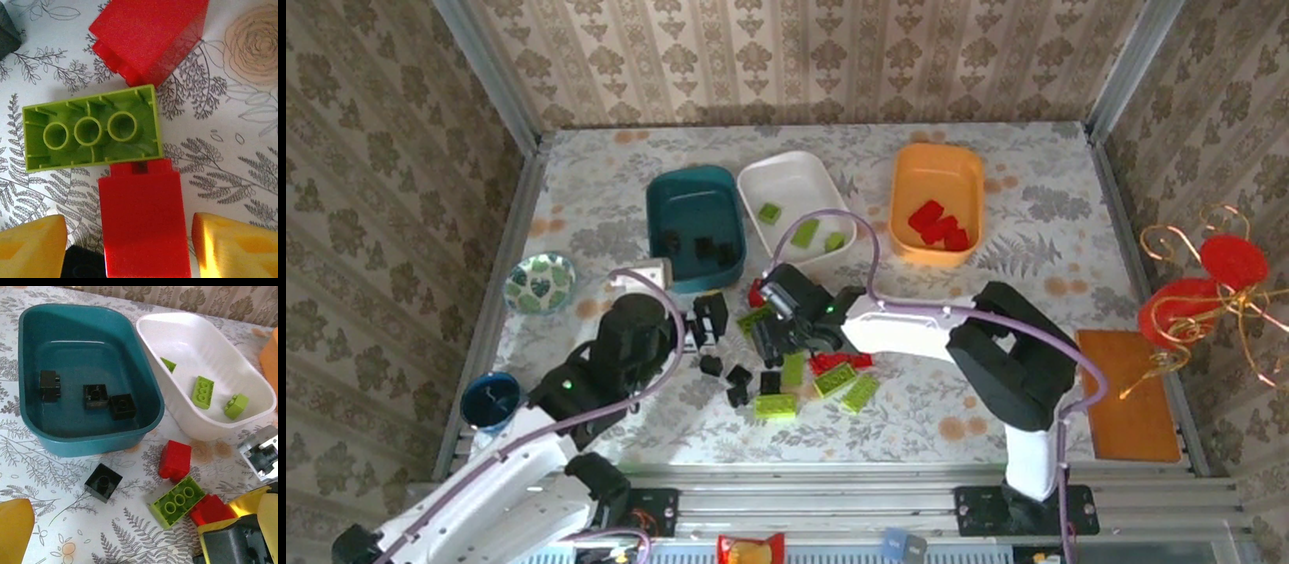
(1) gripper to the green brick at (91, 127): go left or go right?
Solution: Left
(2) Give the distance from the end effector fingertips to the red brick at (142, 220). Use millimetres.
Solution: 12 mm
(3) Project the fingertip-to-green brick at (91, 127) vector onto the approach axis: how long is it, in millimetres?
Solution: 40 mm
